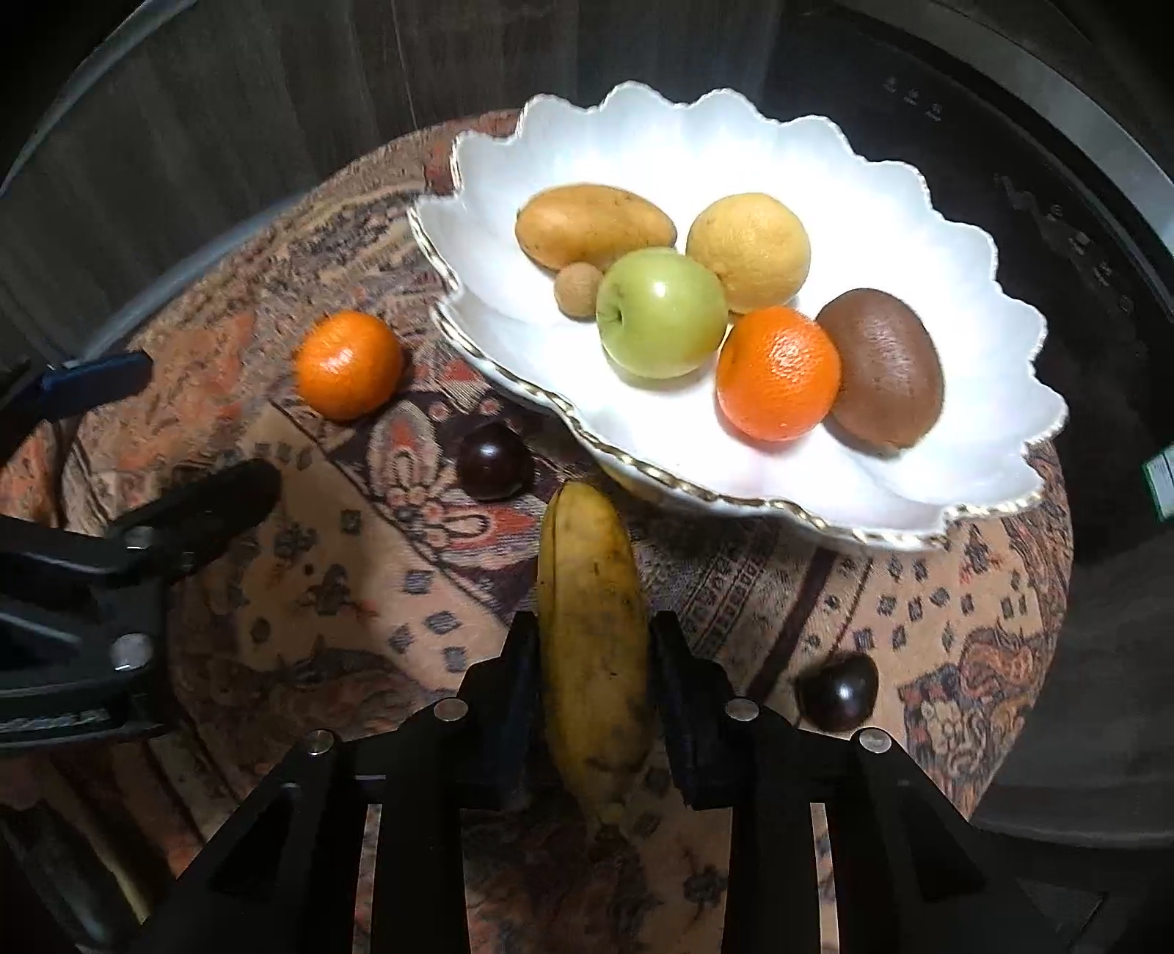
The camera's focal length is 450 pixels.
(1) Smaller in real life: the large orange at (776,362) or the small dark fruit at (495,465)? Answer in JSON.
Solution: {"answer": "small dark fruit"}
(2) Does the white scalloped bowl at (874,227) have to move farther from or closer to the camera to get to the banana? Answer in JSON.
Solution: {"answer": "closer"}
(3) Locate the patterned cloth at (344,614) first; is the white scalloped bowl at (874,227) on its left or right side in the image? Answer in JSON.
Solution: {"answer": "right"}
